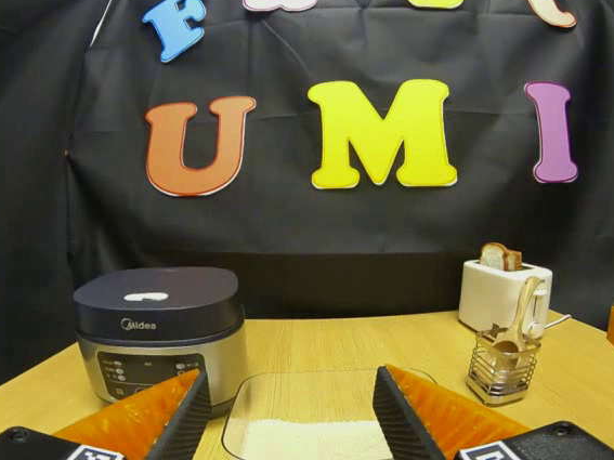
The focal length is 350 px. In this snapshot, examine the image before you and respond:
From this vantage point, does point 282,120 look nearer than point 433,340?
No

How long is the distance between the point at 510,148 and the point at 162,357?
0.798 meters

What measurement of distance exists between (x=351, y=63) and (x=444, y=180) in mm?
384

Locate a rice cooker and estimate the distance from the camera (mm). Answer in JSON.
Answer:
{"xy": [160, 336], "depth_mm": 306}

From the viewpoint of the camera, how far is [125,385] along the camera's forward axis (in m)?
0.303

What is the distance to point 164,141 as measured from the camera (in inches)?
32.12

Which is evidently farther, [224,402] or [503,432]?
[224,402]

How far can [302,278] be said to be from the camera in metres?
0.791

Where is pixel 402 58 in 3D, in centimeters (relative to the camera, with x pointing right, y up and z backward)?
(23.2, 46.6, -71.1)

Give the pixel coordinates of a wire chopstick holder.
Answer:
[505, 368]

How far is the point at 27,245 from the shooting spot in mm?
702

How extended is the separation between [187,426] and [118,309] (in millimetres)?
243

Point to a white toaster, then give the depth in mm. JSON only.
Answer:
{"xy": [505, 291], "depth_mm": 545}

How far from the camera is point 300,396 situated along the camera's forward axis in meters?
0.342

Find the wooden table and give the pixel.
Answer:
(582, 379)

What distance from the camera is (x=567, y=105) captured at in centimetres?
60.9

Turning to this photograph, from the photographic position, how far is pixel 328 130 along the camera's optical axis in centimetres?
75.4

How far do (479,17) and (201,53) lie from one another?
76.9cm

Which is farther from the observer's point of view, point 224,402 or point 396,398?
point 224,402

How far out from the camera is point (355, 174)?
0.753m

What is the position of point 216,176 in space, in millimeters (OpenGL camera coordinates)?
(-218, 145, -796)
